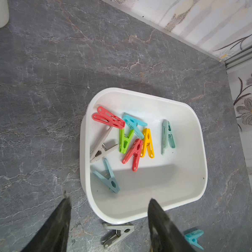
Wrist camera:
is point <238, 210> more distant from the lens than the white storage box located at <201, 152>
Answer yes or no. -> yes
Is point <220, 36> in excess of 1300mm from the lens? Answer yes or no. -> no
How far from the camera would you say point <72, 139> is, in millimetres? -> roughly 213mm
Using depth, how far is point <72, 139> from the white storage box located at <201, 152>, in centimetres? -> roughly 24.4cm
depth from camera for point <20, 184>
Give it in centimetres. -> roughly 16.3cm
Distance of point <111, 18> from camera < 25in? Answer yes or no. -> yes
